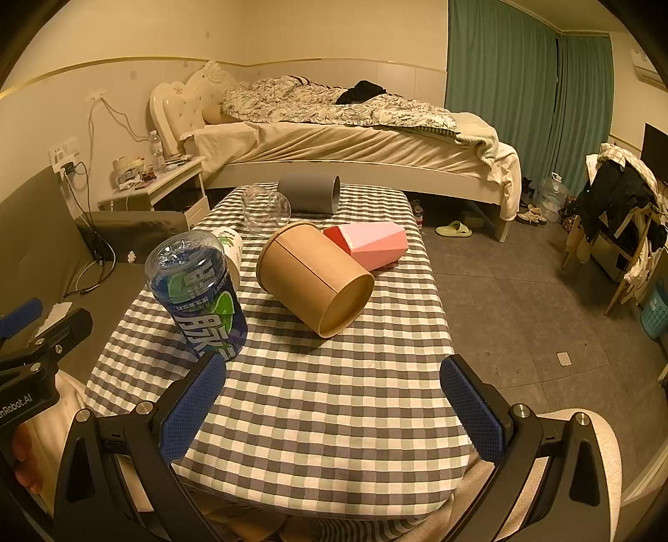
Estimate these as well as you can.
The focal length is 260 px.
Q: If a fog effect that thickens with distance were added to this image, which of the grey tube or the brown paper cup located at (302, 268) would look more washed out?
A: the grey tube
Q: If the camera faces along -z, as in OpenGL, which would have the smaller z coordinate, the grey tube or the brown paper cup?
A: the grey tube
